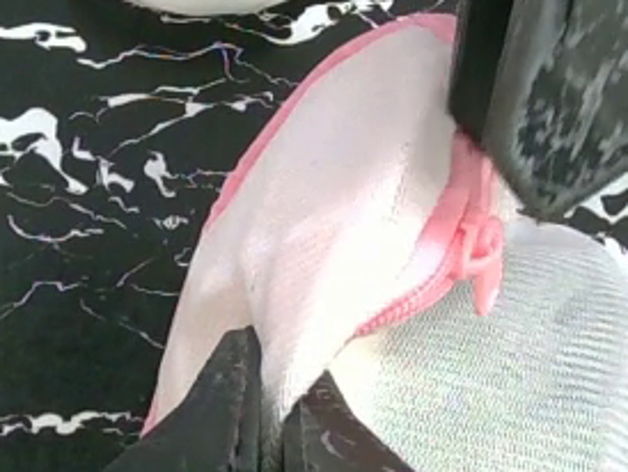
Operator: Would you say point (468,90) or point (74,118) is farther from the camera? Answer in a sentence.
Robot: That's point (74,118).
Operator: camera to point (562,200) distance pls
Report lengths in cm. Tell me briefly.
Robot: About 10.5 centimetres.
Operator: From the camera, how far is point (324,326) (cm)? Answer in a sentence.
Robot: Point (324,326) sits about 11.6 centimetres away.
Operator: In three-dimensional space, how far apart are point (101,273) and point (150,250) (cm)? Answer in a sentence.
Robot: It's about 2.2 centimetres.
